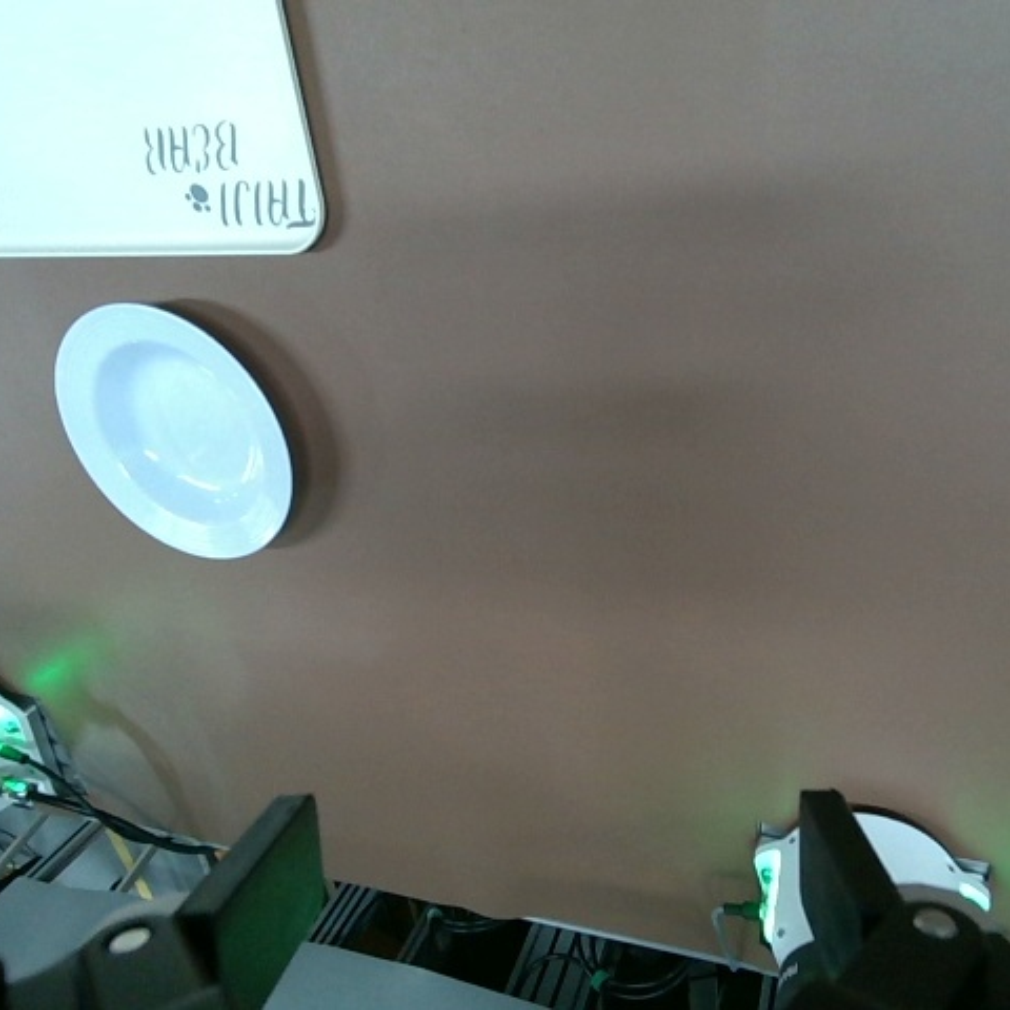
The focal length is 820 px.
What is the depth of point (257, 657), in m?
0.79
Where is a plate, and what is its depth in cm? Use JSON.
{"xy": [173, 430], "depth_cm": 67.3}
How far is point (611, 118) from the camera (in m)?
0.47
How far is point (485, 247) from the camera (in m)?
0.53
